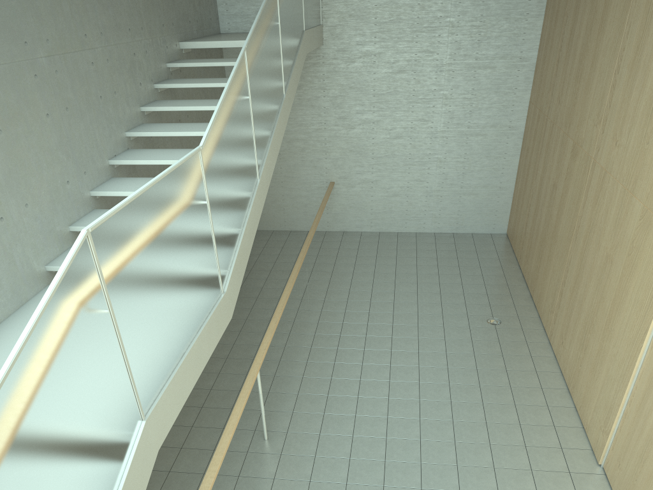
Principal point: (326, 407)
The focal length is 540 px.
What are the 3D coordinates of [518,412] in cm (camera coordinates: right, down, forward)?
(193, 5, 546)

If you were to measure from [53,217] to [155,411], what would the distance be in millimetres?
2560

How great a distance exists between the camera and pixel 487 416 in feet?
17.8

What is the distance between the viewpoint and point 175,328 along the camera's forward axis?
3.21 m

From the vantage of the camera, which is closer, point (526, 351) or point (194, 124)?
point (194, 124)

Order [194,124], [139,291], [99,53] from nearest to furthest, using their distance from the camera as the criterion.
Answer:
[139,291] < [99,53] < [194,124]

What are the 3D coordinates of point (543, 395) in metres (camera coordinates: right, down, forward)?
(2.27, -0.12, 5.67)

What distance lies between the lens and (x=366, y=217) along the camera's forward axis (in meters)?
9.59

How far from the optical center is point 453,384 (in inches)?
232

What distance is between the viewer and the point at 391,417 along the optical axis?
17.9 feet

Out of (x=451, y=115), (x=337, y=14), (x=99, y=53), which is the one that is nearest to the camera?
(x=99, y=53)

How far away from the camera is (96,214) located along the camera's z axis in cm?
492

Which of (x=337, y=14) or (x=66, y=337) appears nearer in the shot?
(x=66, y=337)

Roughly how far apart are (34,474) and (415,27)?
28.0 feet

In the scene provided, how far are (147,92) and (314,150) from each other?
11.9ft

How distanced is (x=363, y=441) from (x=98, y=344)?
316 centimetres

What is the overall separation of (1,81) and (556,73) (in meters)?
6.30

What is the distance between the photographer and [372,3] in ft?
25.4

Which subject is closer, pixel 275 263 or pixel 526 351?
pixel 526 351

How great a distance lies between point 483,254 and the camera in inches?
345

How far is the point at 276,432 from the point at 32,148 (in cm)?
308

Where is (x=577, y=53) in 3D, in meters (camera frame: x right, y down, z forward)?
(2.79, -3.93, 6.02)

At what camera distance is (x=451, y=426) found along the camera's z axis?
531 centimetres
